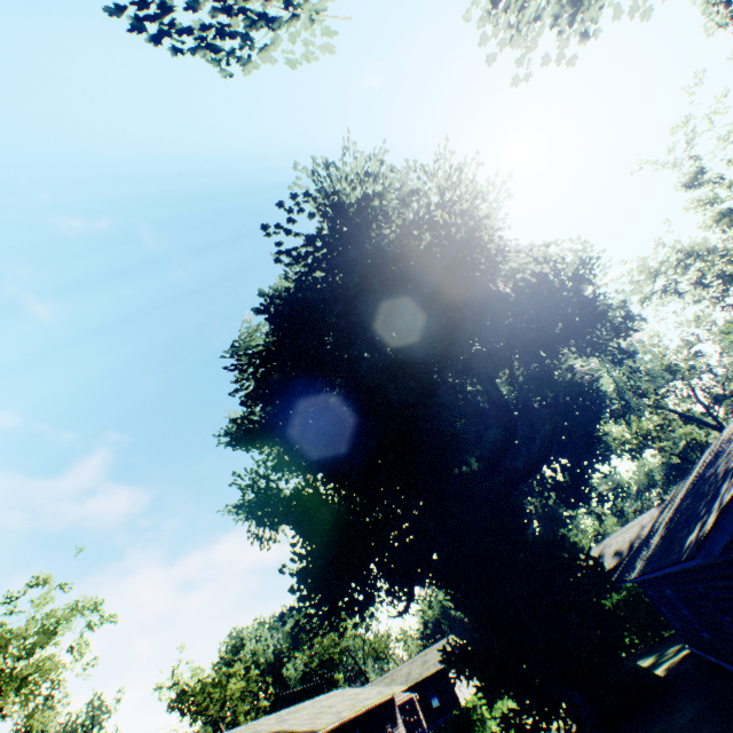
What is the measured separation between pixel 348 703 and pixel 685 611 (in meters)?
25.1

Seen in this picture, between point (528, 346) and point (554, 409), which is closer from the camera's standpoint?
point (528, 346)

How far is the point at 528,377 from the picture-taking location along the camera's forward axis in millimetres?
22953

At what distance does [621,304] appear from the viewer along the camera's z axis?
19.9 m

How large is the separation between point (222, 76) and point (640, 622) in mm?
34930

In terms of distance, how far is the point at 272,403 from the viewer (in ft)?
76.5

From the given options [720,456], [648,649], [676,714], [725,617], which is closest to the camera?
[720,456]

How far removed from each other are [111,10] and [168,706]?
78.5 metres

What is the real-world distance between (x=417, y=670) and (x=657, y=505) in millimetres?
29994

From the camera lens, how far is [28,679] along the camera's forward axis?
22.0 metres

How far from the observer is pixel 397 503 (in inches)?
776

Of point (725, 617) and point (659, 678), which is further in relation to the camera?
point (659, 678)

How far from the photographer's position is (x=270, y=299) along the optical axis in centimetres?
2261

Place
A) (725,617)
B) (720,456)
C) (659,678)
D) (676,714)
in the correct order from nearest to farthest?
1. (720,456)
2. (725,617)
3. (676,714)
4. (659,678)

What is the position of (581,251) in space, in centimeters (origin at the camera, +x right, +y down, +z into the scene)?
(1230, -659, 2098)

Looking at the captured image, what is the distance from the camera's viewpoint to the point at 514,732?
13.8 meters

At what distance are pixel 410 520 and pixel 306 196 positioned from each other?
1770 centimetres

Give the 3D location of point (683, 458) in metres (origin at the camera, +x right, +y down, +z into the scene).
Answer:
(42.23, 12.30, 48.88)

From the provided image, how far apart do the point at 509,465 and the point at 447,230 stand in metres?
13.9

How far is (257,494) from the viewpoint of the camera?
23859mm

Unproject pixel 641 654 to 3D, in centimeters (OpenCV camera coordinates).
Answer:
(1682, 1759, 2238)

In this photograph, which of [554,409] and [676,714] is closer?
[676,714]

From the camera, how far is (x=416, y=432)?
19.7 meters
